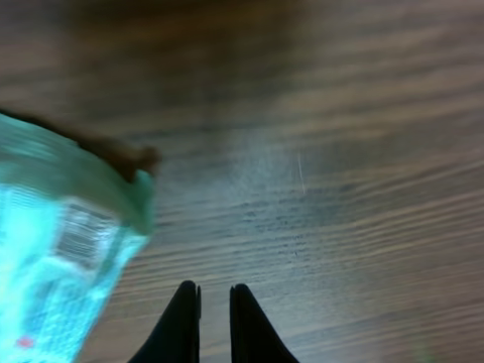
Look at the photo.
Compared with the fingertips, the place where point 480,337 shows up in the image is lower.
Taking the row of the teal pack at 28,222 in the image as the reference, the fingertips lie below it.
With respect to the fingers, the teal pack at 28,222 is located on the left.
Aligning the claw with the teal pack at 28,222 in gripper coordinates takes 0.056 m left and 0.021 m up.
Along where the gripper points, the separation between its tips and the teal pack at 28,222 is 0.008 m.
